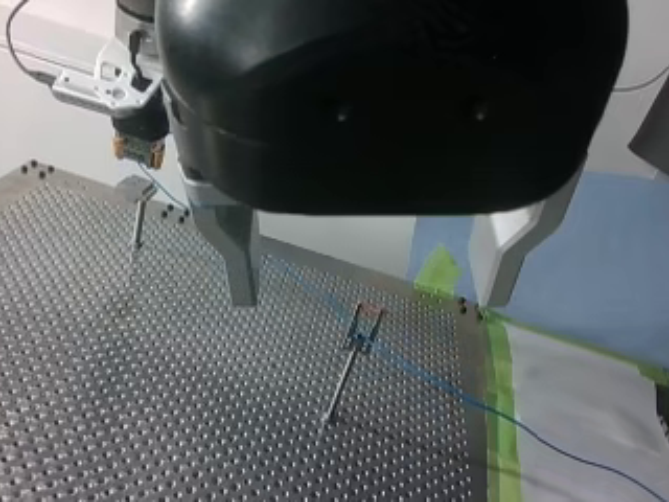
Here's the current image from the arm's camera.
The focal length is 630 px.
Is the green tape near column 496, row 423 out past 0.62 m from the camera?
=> Yes
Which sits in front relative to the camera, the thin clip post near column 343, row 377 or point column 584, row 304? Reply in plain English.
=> In the comparison between the thin clip post near column 343, row 377 and point column 584, row 304, the closer to the camera is the thin clip post near column 343, row 377.
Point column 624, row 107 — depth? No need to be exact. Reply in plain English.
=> The depth at point column 624, row 107 is 1.5 m.
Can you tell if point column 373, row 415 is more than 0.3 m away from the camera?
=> Yes
